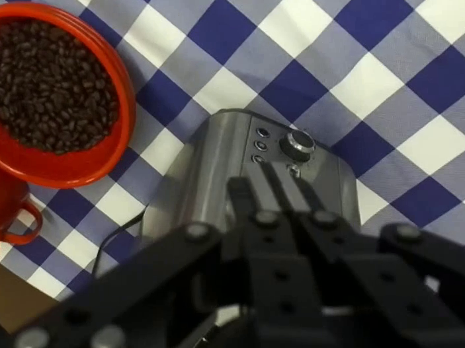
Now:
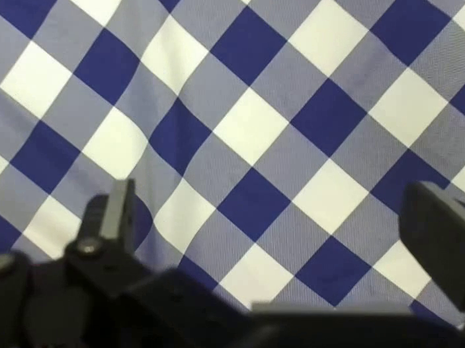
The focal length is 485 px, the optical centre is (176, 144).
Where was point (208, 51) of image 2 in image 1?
out of view
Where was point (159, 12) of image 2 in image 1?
out of view
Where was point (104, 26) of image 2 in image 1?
out of view
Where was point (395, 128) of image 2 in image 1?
out of view
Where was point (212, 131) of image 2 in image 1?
out of view
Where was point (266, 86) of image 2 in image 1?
out of view
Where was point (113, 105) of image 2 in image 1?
out of view
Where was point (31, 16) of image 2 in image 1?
out of view
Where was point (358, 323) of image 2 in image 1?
on the gripper
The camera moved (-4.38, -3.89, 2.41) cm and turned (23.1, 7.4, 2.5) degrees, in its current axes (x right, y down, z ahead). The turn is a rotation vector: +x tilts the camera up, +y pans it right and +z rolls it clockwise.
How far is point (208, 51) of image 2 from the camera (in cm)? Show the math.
Same point in image 1: out of view, so can't triangulate
Depth ~ 36.9 cm
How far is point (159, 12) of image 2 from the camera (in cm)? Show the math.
Same point in image 1: out of view, so can't triangulate
Depth ~ 36.9 cm
